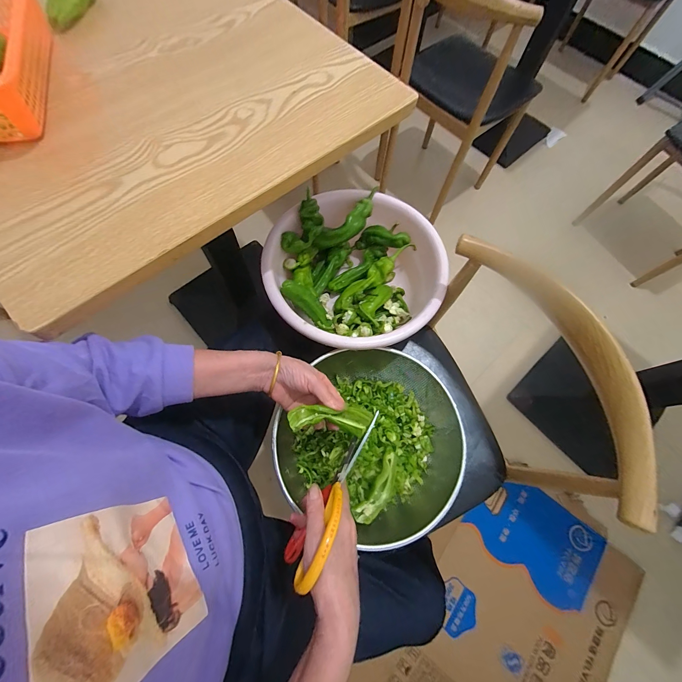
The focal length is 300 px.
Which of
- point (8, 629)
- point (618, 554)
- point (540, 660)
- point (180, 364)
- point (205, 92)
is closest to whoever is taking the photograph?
point (8, 629)

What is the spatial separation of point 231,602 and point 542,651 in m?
0.931

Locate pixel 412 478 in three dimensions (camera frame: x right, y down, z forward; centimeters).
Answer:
(12.6, 24.3, 53.3)

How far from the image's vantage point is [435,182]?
168.9 centimetres

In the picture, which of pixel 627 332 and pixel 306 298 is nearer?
pixel 306 298

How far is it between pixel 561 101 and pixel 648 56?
1.368ft

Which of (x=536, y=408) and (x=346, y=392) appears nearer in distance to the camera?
(x=346, y=392)

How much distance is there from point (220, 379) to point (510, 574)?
0.971 m

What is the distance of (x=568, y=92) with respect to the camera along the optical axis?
4.491ft

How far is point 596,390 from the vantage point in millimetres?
392

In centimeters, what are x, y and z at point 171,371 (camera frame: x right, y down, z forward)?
(-20.5, 3.7, 36.5)

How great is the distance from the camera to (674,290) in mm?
1344

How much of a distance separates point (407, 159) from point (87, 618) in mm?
1899

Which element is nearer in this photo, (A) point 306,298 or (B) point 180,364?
(B) point 180,364

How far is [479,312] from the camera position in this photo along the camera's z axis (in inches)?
43.74

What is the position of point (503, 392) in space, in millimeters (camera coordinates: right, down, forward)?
(560, 177, 1039)

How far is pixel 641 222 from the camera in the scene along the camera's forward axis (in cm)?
144.0

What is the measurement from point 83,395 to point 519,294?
1.220m

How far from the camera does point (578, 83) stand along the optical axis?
1346 millimetres

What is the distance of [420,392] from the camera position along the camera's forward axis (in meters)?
0.606

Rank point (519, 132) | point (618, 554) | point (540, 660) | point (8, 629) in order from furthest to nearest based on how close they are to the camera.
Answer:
point (519, 132)
point (618, 554)
point (540, 660)
point (8, 629)

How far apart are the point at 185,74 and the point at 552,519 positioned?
4.571ft

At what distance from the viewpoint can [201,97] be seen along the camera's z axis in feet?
1.764
